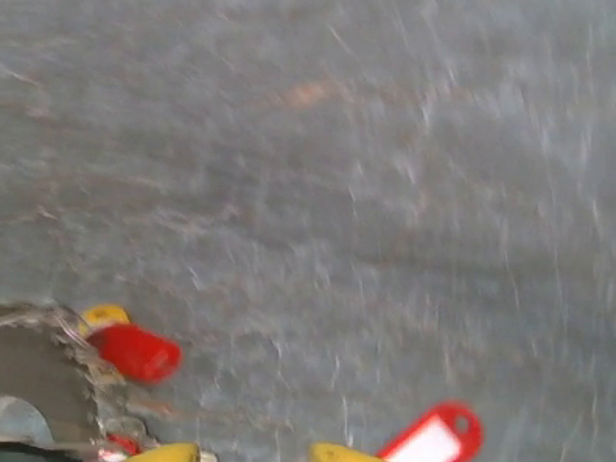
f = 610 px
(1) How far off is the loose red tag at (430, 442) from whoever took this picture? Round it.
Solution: 23cm
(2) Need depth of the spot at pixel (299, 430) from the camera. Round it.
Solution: 24cm
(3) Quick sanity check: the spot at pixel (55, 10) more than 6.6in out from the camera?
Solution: yep
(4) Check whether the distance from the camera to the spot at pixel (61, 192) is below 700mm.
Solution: yep
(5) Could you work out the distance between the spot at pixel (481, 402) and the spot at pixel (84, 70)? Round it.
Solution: 28cm
